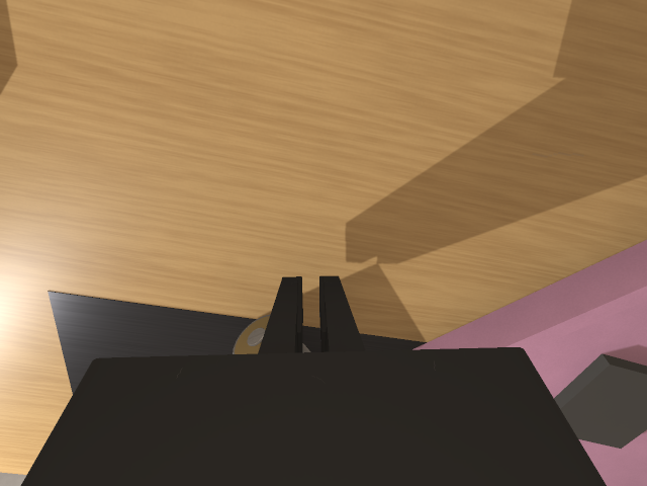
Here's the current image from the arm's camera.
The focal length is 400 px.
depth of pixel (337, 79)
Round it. ~13 cm
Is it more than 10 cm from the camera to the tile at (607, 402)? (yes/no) yes
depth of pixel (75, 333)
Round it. ~19 cm
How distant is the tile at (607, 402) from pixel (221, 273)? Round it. ~20 cm
